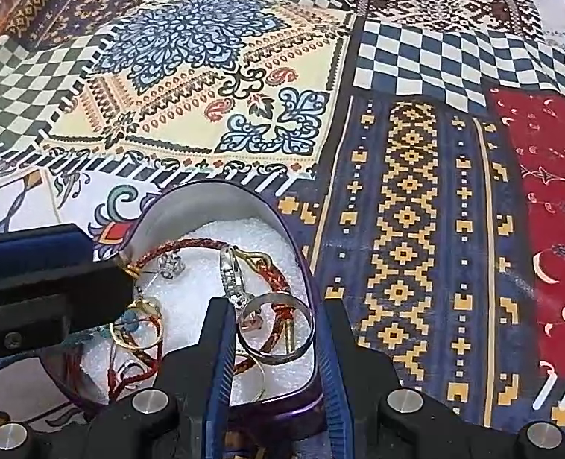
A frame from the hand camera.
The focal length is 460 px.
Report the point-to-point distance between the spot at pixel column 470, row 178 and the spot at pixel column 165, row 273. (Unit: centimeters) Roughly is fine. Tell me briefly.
Close to 14 centimeters.
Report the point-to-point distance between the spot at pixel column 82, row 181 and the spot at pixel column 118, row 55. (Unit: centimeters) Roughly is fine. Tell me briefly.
Close to 11 centimeters.
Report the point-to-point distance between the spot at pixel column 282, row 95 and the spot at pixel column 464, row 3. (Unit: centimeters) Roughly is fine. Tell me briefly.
Close to 36 centimeters.
